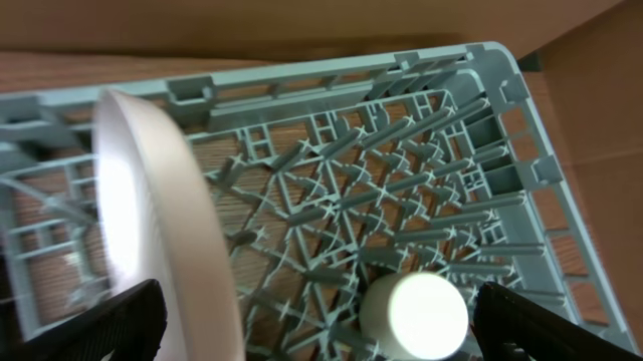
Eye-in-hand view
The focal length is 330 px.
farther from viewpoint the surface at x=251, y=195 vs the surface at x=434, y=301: The surface at x=251, y=195.
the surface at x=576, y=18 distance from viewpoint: 40.6 centimetres.
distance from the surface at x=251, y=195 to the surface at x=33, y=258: 16.3 centimetres.
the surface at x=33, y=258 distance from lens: 23.0 centimetres.
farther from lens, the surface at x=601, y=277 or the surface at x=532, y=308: The surface at x=601, y=277.
